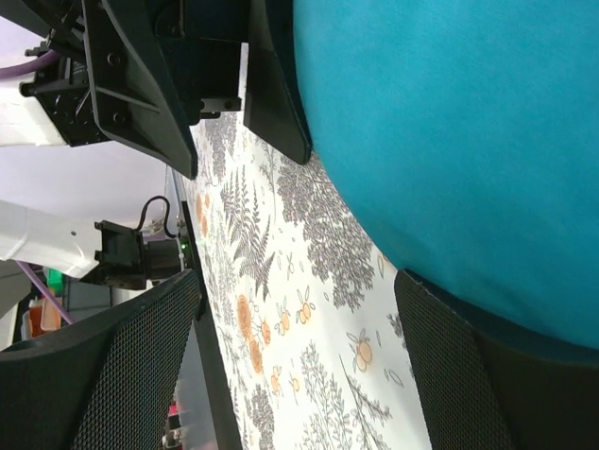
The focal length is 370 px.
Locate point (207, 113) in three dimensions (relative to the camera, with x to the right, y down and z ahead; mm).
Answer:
(-60, -73, 243)

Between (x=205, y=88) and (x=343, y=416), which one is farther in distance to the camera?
(x=205, y=88)

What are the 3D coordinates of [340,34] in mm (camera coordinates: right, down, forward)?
(17, -79, 155)

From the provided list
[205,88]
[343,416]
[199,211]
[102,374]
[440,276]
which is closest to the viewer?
[102,374]

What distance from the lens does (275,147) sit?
0.218 metres

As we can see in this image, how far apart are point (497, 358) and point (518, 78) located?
70 mm

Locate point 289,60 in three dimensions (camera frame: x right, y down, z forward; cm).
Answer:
(-0.5, -9.1, 20.4)

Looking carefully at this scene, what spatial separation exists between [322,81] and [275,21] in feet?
0.206

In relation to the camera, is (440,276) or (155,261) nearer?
(440,276)

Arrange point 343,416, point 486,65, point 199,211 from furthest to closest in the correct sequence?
1. point 199,211
2. point 343,416
3. point 486,65

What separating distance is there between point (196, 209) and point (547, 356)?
503 millimetres

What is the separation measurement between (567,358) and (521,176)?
51mm

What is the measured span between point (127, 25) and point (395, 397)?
0.199 metres

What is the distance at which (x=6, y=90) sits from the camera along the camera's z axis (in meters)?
0.266

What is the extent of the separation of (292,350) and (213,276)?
0.747 feet

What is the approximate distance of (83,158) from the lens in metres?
0.723

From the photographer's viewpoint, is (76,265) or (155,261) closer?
(76,265)

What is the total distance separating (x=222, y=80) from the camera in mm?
237

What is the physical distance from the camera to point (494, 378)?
0.073 m

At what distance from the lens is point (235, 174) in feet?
1.149

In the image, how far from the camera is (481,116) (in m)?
0.106

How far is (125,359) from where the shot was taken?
0.087 meters

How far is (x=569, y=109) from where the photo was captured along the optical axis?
8.6 cm
